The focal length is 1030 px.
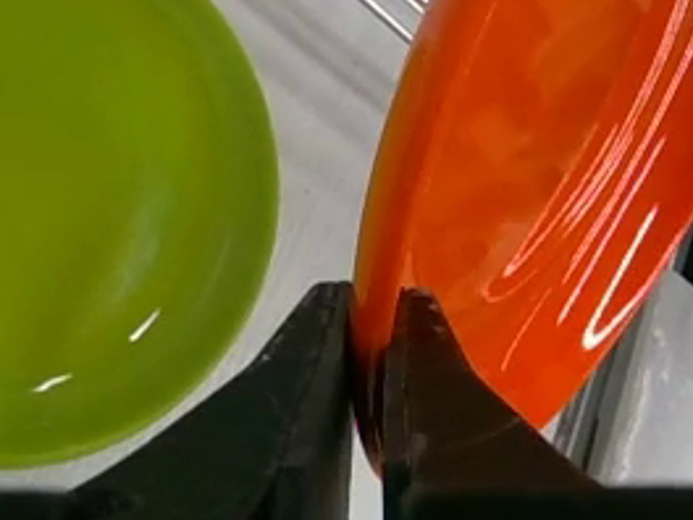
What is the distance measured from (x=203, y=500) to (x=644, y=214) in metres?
0.154

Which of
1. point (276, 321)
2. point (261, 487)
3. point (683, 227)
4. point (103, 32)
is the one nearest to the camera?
point (261, 487)

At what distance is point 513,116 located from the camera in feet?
0.557

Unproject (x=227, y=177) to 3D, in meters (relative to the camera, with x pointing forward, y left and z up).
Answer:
(0.319, 0.036, 0.026)

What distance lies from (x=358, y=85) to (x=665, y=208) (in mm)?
181

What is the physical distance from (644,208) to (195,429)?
14.0 centimetres

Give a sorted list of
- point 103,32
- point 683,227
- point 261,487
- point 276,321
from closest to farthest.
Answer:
1. point 261,487
2. point 683,227
3. point 103,32
4. point 276,321

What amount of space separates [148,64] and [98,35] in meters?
0.017

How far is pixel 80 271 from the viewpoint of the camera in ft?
0.981

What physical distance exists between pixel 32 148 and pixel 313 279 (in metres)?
0.108

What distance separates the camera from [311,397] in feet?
0.332

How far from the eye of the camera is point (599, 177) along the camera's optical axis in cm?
19.7

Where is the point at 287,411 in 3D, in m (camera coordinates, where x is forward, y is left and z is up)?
(0.097, 0.005, -0.014)

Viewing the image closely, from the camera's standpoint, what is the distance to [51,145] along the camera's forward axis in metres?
0.294

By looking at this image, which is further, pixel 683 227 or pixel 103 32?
pixel 103 32

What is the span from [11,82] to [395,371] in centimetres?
21.3

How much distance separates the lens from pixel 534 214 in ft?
0.611

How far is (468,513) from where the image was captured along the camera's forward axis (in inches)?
1.33

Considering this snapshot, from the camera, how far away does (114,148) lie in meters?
0.305

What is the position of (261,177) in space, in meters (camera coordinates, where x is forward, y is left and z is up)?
(0.319, 0.026, 0.026)

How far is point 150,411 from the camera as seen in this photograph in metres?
0.292

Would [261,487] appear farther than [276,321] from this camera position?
No
